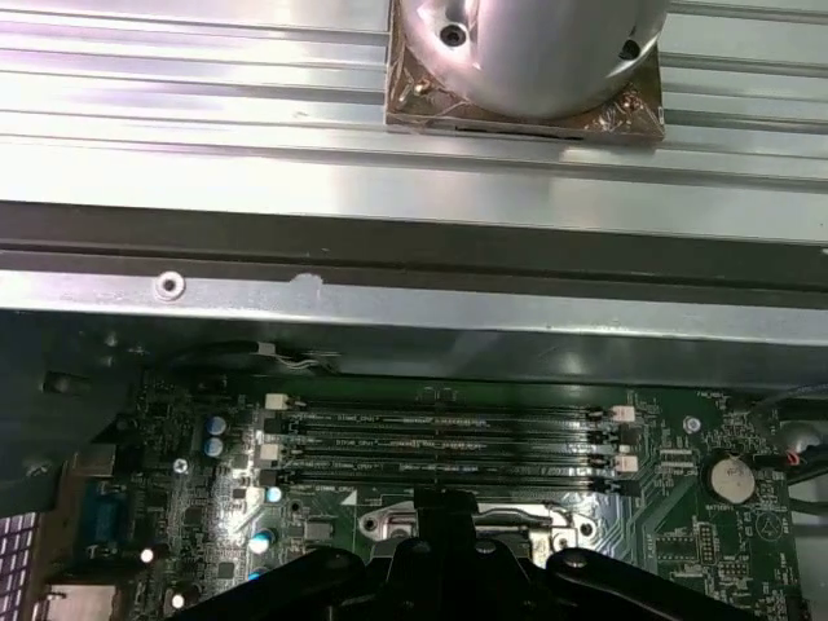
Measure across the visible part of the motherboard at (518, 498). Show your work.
Actual size: about 30.9 cm
Endpoints: (86, 498), (787, 498)
Size in pixels = 787 - 86 = 701 px
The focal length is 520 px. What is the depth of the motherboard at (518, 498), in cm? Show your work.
Depth = focal length * actual size / size in pixels = 520 * 30.9 / 701 = 22.9 cm
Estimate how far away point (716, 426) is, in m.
0.240
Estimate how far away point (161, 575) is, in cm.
21.3
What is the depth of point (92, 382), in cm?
16.3
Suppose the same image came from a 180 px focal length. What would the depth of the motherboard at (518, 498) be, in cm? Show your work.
Depth = focal length * actual size / size in pixels = 180 * 30.9 / 701 = 7.9 cm
